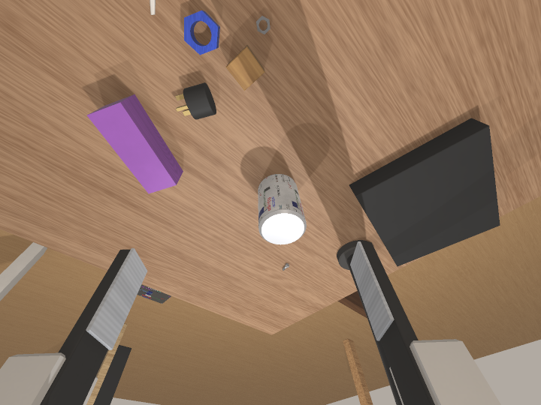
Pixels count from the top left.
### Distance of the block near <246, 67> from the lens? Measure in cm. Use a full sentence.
The range from the camera to the block near <246, 67> is 29.0 centimetres.

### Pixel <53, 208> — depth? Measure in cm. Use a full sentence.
The distance between the lens and pixel <53, 208> is 44.3 centimetres.

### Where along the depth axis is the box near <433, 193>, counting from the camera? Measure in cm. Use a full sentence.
The picture puts the box near <433, 193> at a depth of 42.2 centimetres.

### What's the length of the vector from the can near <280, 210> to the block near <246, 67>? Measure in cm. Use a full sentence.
From the can near <280, 210> to the block near <246, 67> it is 19.1 centimetres.

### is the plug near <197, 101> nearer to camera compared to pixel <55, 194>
Yes.

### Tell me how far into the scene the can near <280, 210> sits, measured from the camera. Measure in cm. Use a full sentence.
The can near <280, 210> is at a depth of 33.8 centimetres.

